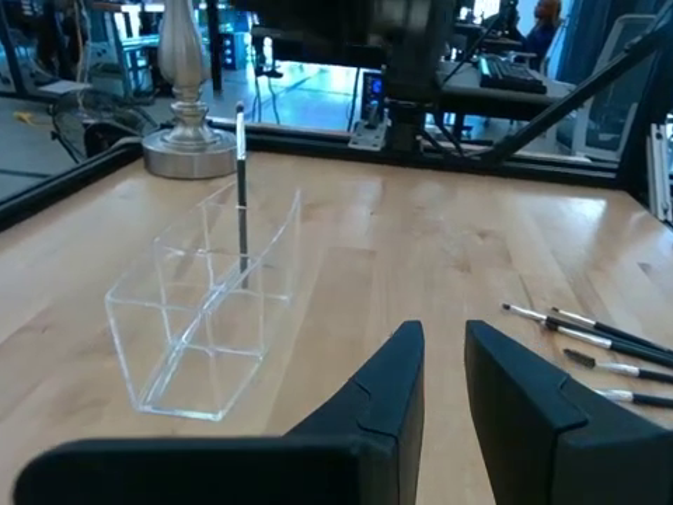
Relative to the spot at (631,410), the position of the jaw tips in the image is higher.
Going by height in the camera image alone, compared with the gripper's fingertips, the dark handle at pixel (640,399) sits lower.
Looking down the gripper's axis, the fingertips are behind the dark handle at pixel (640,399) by 6.3 inches.
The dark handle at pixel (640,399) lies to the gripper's right.
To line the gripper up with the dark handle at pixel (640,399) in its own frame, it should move 6.1 inches right and 5.5 inches down.
